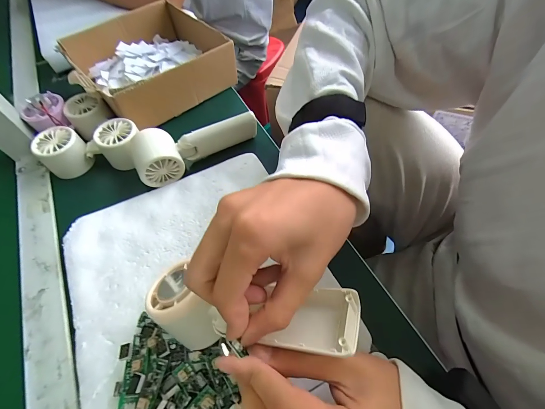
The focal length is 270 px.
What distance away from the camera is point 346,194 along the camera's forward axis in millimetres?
180

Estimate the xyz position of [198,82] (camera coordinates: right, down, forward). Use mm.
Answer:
(-112, -184, 413)

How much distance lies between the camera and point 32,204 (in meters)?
0.351

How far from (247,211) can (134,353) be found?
7.41 inches

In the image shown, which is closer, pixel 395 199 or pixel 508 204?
pixel 508 204

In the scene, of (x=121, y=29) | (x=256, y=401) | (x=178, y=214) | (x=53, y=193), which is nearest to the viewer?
(x=256, y=401)

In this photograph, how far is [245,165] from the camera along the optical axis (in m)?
0.364

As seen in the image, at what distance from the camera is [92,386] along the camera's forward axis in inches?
9.34

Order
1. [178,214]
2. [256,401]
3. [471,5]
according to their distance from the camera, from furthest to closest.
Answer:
[178,214]
[471,5]
[256,401]

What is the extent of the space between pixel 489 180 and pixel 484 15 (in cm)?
12.0

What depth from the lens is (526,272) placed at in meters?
0.204

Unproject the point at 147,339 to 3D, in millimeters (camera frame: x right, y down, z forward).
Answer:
(-113, 122, 247)

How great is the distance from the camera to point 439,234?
15.77 inches

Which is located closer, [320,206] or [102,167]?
[320,206]

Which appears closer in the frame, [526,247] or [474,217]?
[526,247]

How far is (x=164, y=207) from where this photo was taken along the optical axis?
0.334 metres

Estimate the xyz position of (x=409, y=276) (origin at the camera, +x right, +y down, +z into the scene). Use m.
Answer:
(0.204, 0.107, 0.409)

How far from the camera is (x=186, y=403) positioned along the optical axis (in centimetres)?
20.9

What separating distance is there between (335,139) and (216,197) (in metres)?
0.189

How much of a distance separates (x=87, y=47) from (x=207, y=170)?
313 mm

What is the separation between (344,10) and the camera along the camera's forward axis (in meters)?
0.244

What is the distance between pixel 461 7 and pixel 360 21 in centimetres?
7.5

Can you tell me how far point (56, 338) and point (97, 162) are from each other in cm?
22.6
